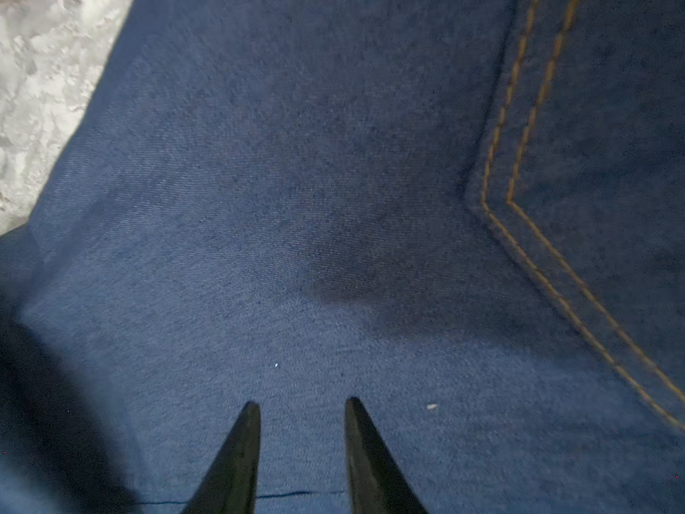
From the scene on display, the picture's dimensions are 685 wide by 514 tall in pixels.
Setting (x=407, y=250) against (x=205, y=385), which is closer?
(x=407, y=250)

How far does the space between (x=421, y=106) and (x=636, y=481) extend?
123 millimetres

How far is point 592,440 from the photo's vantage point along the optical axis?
0.106 m

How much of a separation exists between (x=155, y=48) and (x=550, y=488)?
0.191m

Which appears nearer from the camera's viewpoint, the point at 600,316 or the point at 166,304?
the point at 600,316

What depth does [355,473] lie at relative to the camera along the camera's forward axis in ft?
0.265

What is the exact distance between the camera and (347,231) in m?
0.108

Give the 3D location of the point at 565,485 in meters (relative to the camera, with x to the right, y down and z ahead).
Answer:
(0.074, 0.072, 0.112)

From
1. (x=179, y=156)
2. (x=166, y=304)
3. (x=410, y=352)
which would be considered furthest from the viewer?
(x=166, y=304)

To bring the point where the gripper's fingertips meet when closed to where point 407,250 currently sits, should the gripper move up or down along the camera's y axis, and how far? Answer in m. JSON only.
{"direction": "up", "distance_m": 0.051}

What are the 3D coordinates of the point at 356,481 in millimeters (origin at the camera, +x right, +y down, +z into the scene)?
(3, 57, 81)

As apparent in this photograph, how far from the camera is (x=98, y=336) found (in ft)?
0.533

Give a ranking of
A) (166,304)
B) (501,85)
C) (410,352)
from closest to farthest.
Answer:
(501,85) → (410,352) → (166,304)

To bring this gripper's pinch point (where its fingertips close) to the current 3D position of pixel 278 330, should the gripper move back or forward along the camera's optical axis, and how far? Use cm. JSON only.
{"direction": "forward", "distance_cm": 3.7}

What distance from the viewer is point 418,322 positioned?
11.4 centimetres

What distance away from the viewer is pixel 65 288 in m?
0.150

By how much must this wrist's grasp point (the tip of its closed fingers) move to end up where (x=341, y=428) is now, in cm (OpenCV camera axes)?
(1.4, 2.4, 4.1)

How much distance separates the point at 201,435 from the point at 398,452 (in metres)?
0.114

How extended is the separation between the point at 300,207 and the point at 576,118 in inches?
3.05

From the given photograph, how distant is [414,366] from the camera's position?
0.120 meters

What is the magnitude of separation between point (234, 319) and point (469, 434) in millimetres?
109

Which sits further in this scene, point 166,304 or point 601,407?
point 166,304

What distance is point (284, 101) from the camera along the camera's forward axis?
0.281ft

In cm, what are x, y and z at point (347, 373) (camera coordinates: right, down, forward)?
(0.1, 4.7, 12.7)

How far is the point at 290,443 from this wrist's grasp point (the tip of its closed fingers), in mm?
66

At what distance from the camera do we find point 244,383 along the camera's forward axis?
14.4 centimetres

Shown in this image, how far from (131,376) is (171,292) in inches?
3.00
